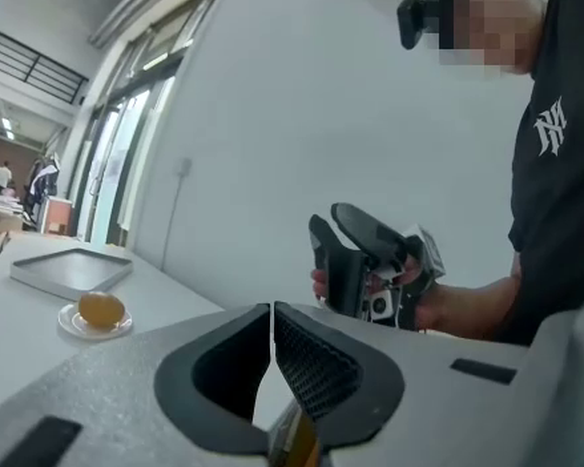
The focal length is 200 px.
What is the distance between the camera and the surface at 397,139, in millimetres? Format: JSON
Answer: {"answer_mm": 602}
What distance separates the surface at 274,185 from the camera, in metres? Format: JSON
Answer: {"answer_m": 0.731}
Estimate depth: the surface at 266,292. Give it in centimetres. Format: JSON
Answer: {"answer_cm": 71.2}
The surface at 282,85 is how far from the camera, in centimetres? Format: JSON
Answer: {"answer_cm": 74.8}
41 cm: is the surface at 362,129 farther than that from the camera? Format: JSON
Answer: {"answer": true}
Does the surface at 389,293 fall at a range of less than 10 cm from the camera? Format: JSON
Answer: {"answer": false}
